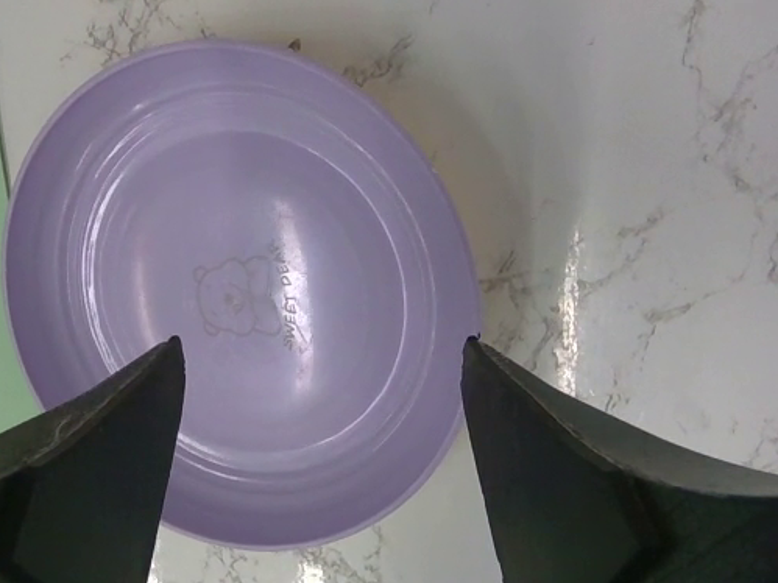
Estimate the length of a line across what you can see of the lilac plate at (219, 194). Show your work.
True size ≈ 19.5 cm
Edges: (57, 110), (434, 468)
Apparent size = √((434 - 57)² + (468 - 110)²) = 520 px
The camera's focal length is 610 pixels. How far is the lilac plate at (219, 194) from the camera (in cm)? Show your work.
Distance = focal length × true size / apparent size = 610 × 19.5 / 520 = 22.9 cm
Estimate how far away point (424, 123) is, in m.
0.232
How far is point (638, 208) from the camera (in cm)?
21.7
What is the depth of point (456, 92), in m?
0.227
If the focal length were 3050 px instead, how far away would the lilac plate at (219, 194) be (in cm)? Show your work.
Distance = focal length × true size / apparent size = 3050 × 19.5 / 520 = 114.4 cm
